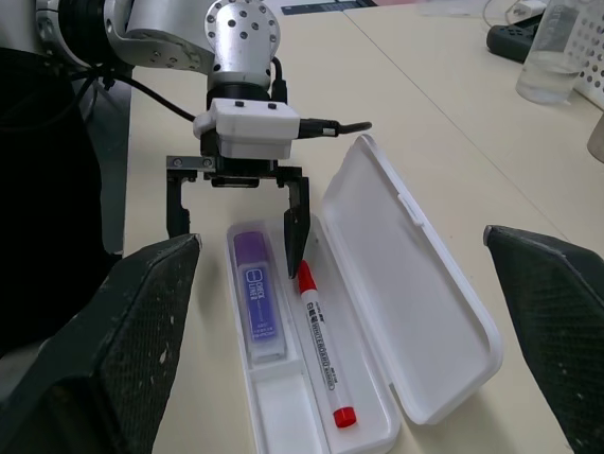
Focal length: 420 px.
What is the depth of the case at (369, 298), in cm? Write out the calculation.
Real size ≈ 15.2 cm
Edge pixels: (245, 378), (446, 249)
Size in the image = √((446 - 245)² + (378 - 249)²) = 239 px
Distance = focal length × real size / size in the image = 420 × 15.2 / 239 = 26.7 cm
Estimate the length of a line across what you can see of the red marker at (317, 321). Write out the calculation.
Real size ≈ 12.0 cm
Edge pixels: (301, 265), (347, 426)
Size in the image = √((347 - 301)² + (426 - 265)²) = 167 px
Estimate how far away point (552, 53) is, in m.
0.507
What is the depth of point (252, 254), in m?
0.345
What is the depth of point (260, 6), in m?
0.301
